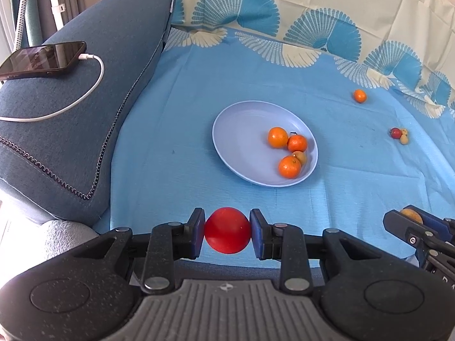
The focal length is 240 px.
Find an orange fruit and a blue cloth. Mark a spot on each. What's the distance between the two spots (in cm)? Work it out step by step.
Orange fruit: at (276, 137), depth ~ 41.3 cm
Blue cloth: at (168, 170), depth ~ 37.1 cm
Difference across the image ~ 18.9 cm
Depth difference = 41.3 - 37.1 = 4.2 cm
Distance = sqrt(difference across the image**2 + depth difference**2) = sqrt(18.9**2 + 4.2**2) = 19.4 cm
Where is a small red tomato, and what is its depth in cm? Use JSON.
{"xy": [227, 227], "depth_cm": 13.3}
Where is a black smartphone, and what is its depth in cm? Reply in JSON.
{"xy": [51, 60], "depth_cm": 24.6}
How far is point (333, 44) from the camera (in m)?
0.653
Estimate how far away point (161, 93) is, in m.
0.462
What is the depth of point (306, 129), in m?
0.447
